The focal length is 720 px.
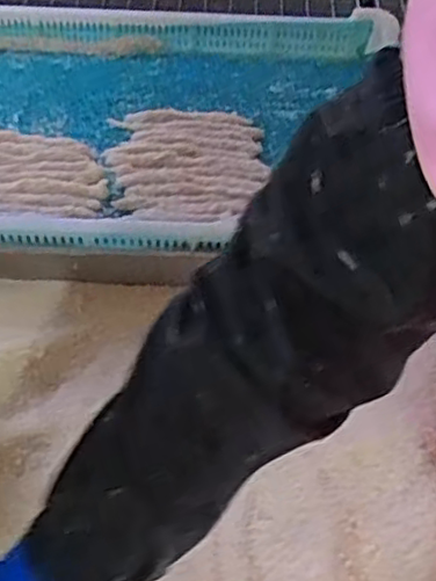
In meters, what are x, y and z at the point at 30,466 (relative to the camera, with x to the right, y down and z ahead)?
(-0.159, 0.149, 0.592)

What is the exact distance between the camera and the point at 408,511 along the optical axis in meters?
0.548

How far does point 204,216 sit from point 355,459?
0.912 ft

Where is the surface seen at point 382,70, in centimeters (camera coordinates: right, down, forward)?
(7.0, -9.6, 32.3)

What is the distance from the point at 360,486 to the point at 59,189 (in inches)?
16.12

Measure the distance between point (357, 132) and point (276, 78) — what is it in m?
0.644

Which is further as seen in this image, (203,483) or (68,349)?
(68,349)

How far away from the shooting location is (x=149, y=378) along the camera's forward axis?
39.7 centimetres

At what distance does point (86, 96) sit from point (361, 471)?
54.7 cm

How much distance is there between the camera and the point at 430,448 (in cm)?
56.8

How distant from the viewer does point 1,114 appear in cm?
82.5

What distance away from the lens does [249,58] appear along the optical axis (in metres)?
0.968

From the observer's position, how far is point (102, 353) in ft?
2.160

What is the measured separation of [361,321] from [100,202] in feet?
1.440

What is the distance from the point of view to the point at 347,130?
323mm

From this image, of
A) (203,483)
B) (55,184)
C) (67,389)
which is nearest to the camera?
(203,483)

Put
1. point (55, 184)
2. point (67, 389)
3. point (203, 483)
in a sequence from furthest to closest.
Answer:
point (55, 184) → point (67, 389) → point (203, 483)

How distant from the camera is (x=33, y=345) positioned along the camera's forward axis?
0.644 meters

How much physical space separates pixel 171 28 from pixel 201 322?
680 millimetres

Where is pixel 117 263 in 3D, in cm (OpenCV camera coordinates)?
(-9.8, -2.6, 68.3)

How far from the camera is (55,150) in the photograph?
765 millimetres

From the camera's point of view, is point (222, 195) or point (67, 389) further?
point (222, 195)

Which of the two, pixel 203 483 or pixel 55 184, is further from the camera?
pixel 55 184
